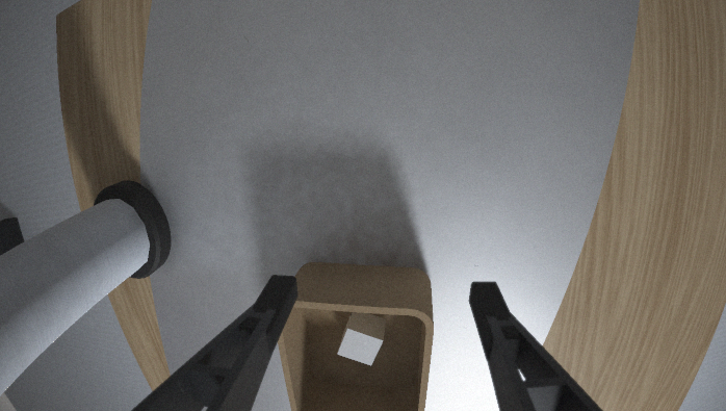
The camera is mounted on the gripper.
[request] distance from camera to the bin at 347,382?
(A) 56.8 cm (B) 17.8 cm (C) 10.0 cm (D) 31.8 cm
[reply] D
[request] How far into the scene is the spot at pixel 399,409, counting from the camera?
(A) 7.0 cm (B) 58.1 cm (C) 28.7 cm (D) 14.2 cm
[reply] C
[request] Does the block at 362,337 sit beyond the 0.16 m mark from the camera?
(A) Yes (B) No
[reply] A
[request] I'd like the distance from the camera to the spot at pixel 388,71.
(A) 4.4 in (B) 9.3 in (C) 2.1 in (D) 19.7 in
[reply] B
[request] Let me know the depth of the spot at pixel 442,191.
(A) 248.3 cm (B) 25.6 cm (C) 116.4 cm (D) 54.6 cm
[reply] B
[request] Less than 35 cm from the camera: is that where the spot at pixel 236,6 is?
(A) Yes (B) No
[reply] A
